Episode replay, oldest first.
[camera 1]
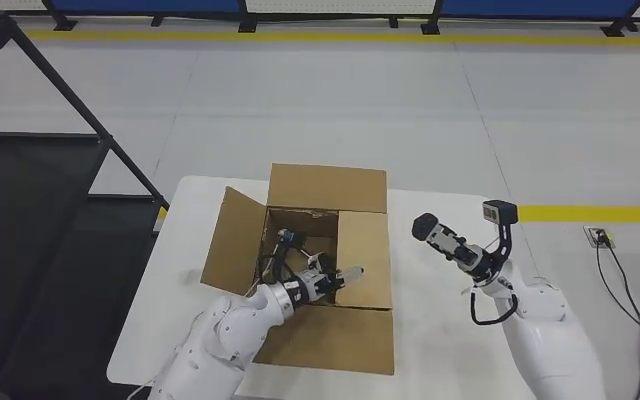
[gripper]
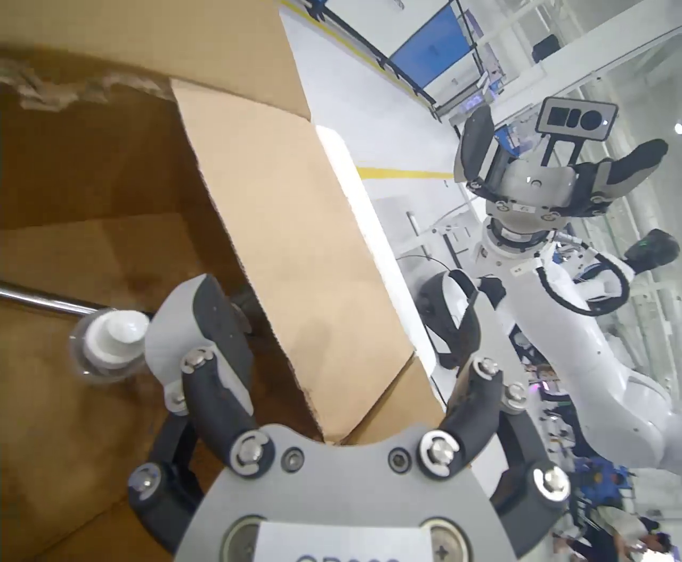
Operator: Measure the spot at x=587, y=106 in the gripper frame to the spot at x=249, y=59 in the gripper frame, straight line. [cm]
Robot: 30 centimetres
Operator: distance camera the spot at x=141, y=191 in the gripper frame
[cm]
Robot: 21 centimetres
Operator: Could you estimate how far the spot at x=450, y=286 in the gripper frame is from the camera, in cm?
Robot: 177 centimetres
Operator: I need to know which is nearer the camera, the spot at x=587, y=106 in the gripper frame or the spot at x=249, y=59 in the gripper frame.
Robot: the spot at x=249, y=59 in the gripper frame
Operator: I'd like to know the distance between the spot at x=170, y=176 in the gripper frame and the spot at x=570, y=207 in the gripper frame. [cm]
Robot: 33 centimetres
